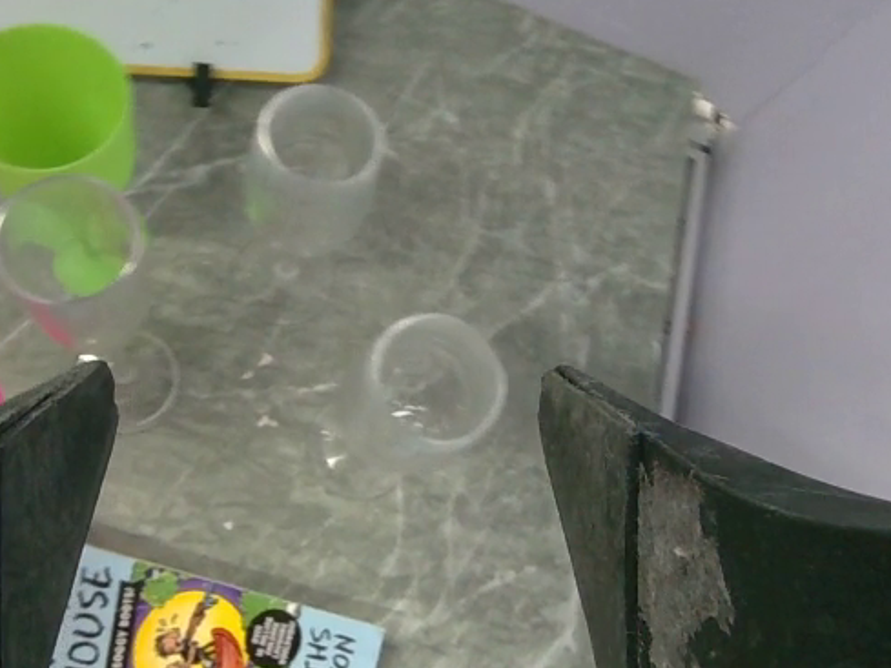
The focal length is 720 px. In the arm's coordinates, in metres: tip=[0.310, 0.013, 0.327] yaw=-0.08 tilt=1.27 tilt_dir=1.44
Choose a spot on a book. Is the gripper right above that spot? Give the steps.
Book: at (164, 650)
Spot straight below the gripper: (258, 508)
Offset right in the picture ≈ -0.048 m
Offset up in the picture ≈ -0.078 m
Picture right, in the arm's axes = (cos(yaw), sin(yaw)) = (cos(-0.08), sin(-0.08)) = (0.997, -0.080)
Picture up, in the arm's axes = (-sin(yaw), cos(yaw)) = (0.080, 0.997)
Move = offset right × picture right + offset up × picture up = -0.048 × (0.997, -0.080) + (-0.078) × (0.080, 0.997) = (-0.054, -0.074) m
New position = tip + move = (0.310, 0.013) + (-0.054, -0.074) = (0.256, -0.061) m
Length of the move = √((-0.054)² + (-0.074)²) = 0.092 m
Lined up (within 0.02 m)? 0.092 ≥ 0.02, so no
